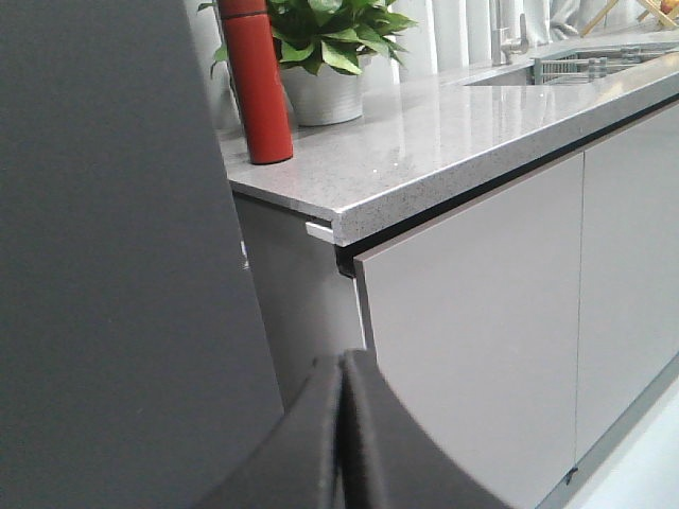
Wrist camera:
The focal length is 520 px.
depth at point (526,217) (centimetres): 80.1
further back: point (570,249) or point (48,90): point (570,249)
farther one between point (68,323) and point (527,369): point (527,369)
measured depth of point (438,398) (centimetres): 76.1
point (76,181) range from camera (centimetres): 35.8
